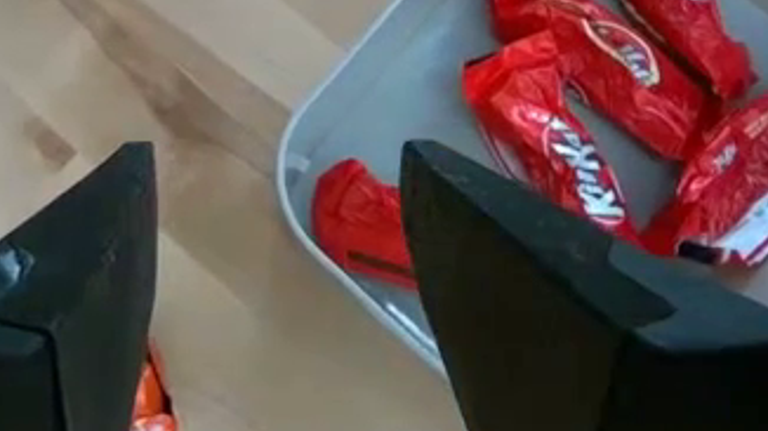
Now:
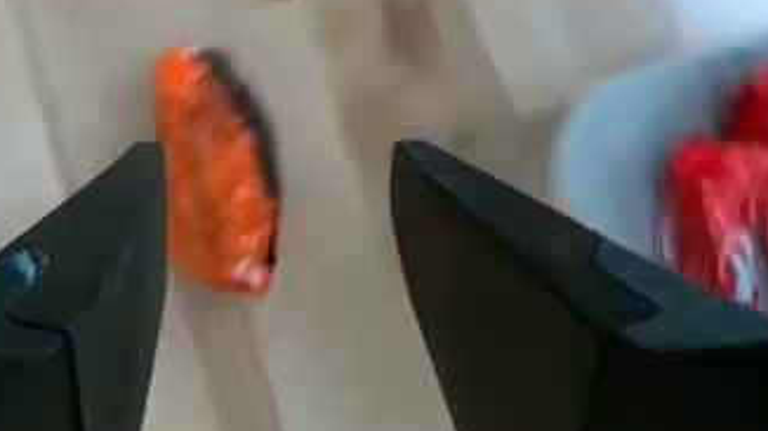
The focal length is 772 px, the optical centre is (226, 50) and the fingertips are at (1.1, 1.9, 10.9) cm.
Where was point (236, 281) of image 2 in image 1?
out of view
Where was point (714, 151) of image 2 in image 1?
[495, 61]
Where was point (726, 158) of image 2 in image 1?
[507, 61]
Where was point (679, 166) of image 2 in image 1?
[472, 92]
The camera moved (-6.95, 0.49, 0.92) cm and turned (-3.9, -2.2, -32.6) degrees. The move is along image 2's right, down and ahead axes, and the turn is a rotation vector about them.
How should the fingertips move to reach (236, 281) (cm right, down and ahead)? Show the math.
In image 1: out of view, so can't triangulate
Estimated depth ≈ 21.6 cm
Right of the camera = (x − centre x) × depth / focal length = (236 − 226) × 21.6 / 772 = 0.3 cm
Down from the camera = (y − centre y) × depth / focal length = (281 − 50) × 21.6 / 772 = 6.5 cm
Offset = (right, down, depth) − fingertips = (0.3, 6.5, 21.6) − (1.1, 1.9, 10.9) = (-0.8, 4.6, 10.7) cm
Between the fingers? no
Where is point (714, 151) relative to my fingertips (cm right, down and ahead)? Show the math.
In image 1: (495, 61)
Lens distortion: small
With the camera's turn undone = (495, 61) rotated by (3.9, 2.2, 32.6) degrees = (491, 164)
Disparity in x = 491 − 714 = -223 px
Pixels from centre = 491 − 226 = 265 px
Depth = (focal length × move right − pixels from centre × move ahead) / disparity = (772 × (-6.95) − 265 × 0.92) / (-223) = (-5365.4 − 243.8) / (-223) = -5609.2 / (-223) = 25.2 cm
Right of the camera ≈ 16.2 cm
Down from the camera ≈ 3.3 cm
Offset = (right, down, depth) − fingertips = (16.2, 3.3, 25.2) − (1.1, 1.9, 10.9) = (15.1, 1.4, 14.3) cm
Between the fingers? no
